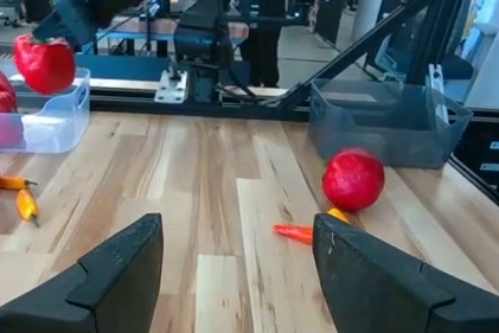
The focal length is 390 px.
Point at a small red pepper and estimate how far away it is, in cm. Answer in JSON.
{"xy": [45, 63], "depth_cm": 47.6}
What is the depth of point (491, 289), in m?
0.335
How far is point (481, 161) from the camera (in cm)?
69.8
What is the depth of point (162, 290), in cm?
31.7
